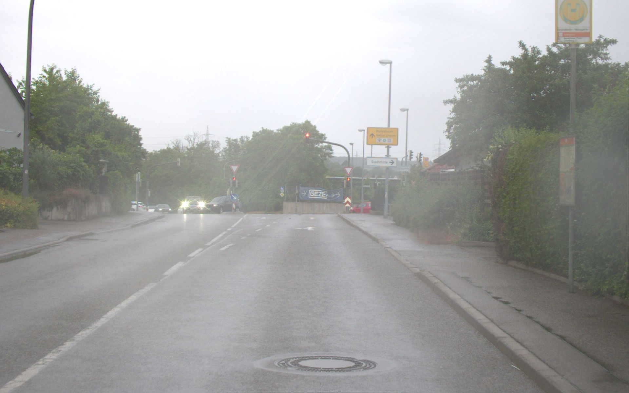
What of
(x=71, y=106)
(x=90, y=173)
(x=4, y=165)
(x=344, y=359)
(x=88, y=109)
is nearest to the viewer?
(x=344, y=359)

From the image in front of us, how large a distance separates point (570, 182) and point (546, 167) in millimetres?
1687

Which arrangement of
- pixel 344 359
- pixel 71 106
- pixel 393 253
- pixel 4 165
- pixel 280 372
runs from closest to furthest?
pixel 280 372 < pixel 344 359 < pixel 393 253 < pixel 4 165 < pixel 71 106

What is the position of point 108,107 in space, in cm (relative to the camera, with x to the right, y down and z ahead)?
(-1375, -572, 7568)

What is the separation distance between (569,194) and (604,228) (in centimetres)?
170

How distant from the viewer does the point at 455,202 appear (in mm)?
28373

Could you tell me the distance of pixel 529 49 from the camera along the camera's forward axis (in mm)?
26896

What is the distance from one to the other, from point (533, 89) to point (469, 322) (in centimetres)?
1402

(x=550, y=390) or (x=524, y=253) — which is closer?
(x=550, y=390)

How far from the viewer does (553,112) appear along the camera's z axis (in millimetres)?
27192

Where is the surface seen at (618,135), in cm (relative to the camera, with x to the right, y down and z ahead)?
(317, -59, 1165)

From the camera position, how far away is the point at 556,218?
50.4 ft

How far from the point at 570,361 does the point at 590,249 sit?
5.93m

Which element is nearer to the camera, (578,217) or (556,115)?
(578,217)

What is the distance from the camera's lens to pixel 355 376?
8619mm

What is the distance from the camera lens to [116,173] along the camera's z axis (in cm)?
5014

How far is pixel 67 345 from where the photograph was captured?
10238mm

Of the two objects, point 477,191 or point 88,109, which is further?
point 88,109

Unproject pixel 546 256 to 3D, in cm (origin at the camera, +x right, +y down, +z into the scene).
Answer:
(345, 94, 1652)

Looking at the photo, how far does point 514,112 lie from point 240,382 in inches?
708

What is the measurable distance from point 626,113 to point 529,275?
19.0ft

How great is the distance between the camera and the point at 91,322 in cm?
1176

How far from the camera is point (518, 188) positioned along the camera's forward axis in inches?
718
